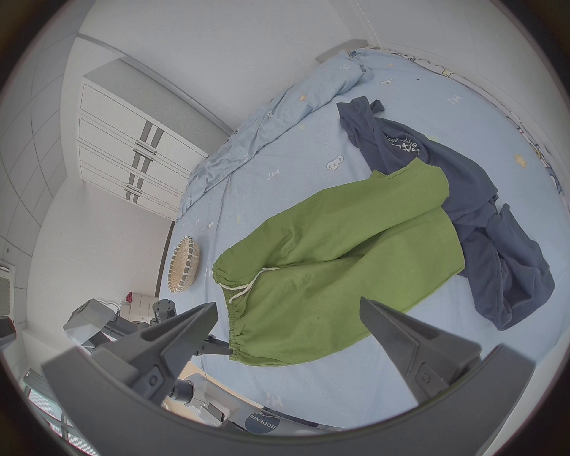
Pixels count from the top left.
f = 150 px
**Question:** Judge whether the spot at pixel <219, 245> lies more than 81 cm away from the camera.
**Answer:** no

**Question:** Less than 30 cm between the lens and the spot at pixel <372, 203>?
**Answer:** yes

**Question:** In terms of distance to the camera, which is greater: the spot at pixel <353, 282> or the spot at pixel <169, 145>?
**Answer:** spot at pixel <169, 145>

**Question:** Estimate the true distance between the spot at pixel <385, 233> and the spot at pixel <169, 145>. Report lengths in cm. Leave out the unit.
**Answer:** 164.2

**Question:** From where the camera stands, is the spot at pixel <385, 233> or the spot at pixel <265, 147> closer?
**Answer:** spot at pixel <385, 233>

